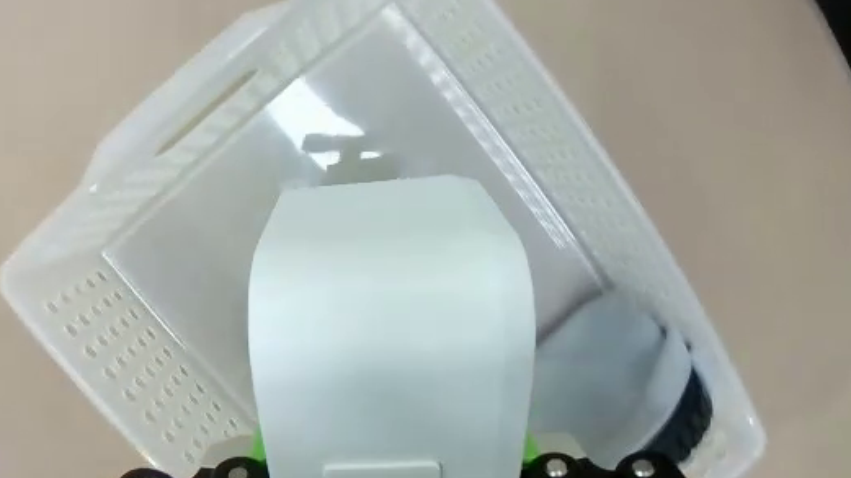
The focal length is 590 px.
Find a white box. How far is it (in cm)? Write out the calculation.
Location: (389, 340)
Endpoints: (253, 385), (531, 385)
Apparent span = 531 − 253 = 278 px
Physical span ≈ 4.5 cm
Distance = focal length × physical span / apparent span = 590 × 4.5 / 278 = 9.6 cm
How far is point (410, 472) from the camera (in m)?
0.093
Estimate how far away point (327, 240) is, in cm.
9.5
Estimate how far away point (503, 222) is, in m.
0.098
